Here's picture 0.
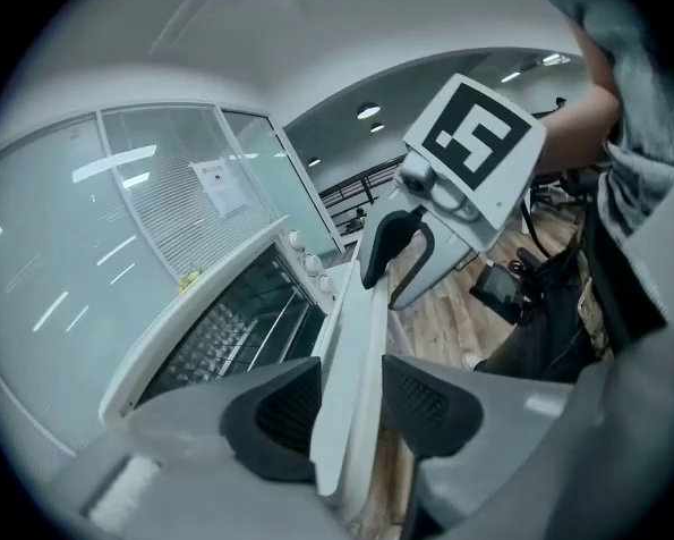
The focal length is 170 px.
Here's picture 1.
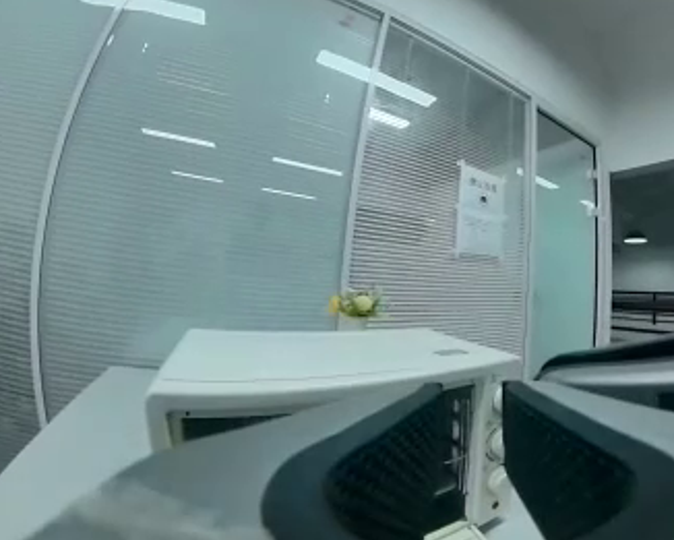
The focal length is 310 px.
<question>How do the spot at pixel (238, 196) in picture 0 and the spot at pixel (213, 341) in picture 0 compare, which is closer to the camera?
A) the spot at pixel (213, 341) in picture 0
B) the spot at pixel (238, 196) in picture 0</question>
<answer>A)</answer>
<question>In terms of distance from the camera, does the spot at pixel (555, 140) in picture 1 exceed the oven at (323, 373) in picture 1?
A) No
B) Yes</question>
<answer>B)</answer>
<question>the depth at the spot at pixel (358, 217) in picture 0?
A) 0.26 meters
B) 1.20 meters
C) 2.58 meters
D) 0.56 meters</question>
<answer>C)</answer>
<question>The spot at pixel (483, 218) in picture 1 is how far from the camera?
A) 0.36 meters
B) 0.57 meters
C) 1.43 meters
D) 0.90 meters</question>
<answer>C)</answer>
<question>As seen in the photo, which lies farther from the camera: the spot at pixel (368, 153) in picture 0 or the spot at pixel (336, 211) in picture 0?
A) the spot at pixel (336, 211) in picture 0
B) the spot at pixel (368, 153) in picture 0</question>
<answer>B)</answer>
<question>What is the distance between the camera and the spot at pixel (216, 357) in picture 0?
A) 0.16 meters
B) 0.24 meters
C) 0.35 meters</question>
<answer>C)</answer>
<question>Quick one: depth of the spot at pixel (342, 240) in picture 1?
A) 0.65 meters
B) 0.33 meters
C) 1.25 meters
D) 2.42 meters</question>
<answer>C)</answer>
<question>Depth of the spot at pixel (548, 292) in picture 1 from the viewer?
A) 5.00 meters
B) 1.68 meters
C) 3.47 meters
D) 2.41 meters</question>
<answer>B)</answer>
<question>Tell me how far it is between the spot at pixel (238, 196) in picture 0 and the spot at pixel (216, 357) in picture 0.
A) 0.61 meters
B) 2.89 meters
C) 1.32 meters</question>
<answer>C)</answer>
